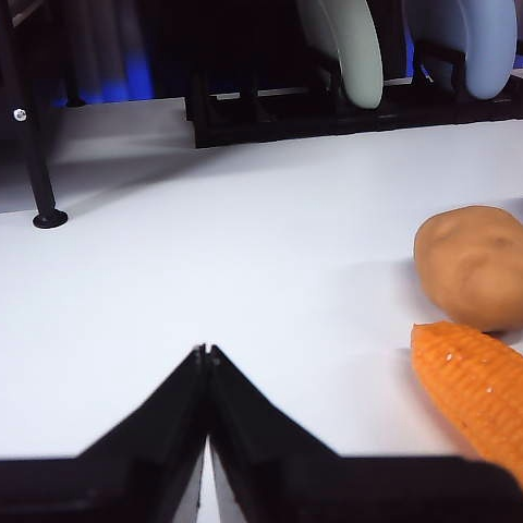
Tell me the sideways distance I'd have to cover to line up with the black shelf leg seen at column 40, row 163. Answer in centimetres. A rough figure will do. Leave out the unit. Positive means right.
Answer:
-13
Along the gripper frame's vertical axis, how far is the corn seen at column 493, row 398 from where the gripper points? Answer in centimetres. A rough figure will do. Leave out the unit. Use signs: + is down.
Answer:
5
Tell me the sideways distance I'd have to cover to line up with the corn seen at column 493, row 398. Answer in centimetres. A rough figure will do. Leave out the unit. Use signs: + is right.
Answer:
11
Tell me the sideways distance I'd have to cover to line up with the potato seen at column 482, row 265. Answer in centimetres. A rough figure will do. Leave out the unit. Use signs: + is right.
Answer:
14
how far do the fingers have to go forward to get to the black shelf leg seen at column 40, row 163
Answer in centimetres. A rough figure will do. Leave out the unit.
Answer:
27
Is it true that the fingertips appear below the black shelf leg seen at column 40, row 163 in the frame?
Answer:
yes
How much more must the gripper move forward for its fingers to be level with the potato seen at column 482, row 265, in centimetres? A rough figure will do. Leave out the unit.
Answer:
12
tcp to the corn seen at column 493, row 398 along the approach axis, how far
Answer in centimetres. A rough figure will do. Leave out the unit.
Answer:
5
